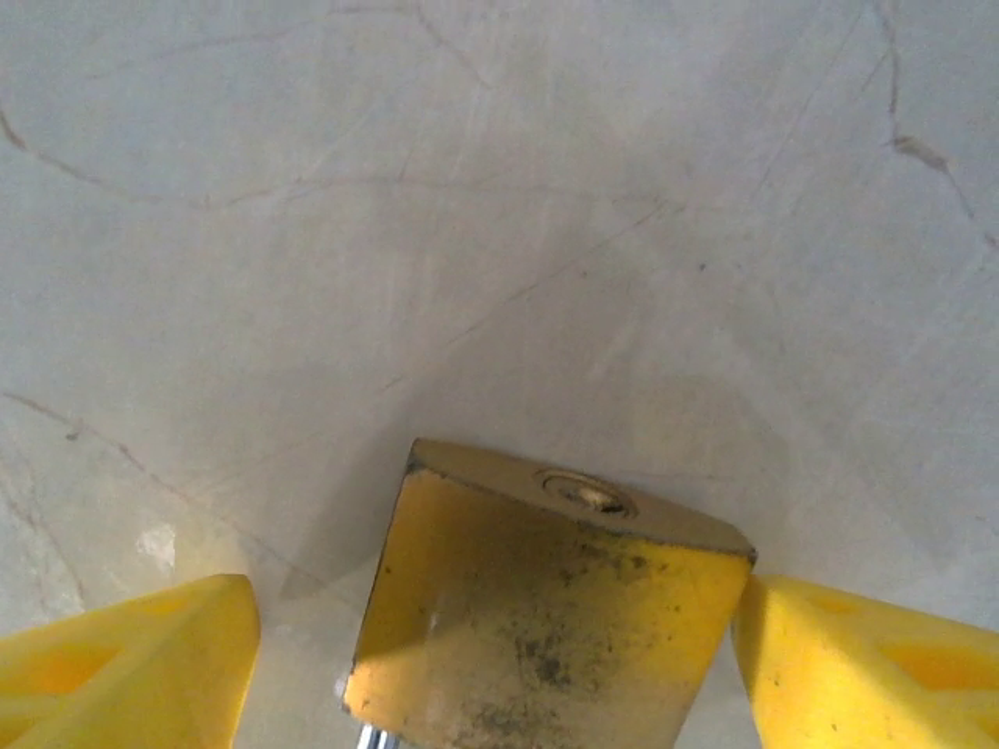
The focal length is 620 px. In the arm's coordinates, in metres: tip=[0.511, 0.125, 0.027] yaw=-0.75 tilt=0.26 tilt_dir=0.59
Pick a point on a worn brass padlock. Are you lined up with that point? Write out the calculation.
Worn brass padlock: pixel (553, 604)
Spot straight below the gripper: (495, 608)
Error right in the picture ~ 0.007 m
Error up in the picture ~ 0.008 m
Picture right, in the arm's axes = (cos(yaw), sin(yaw)) = (cos(-0.75), sin(-0.75)) = (0.732, -0.682)
Picture up, in the arm's axes = (-sin(yaw), cos(yaw)) = (0.682, 0.732)
Move = error right * picture right + error up * picture up = 0.007 * (0.732, -0.682) + 0.008 * (0.682, 0.732) = (0.011, 0.001) m
Goal = tip + move = (0.511, 0.125) + (0.011, 0.001) = (0.522, 0.126) m
Length of the move = sqrt(0.011**2 + 0.001**2) = 0.011 m
Lined up (within 0.02 m)? 0.011 < 0.02, so yes
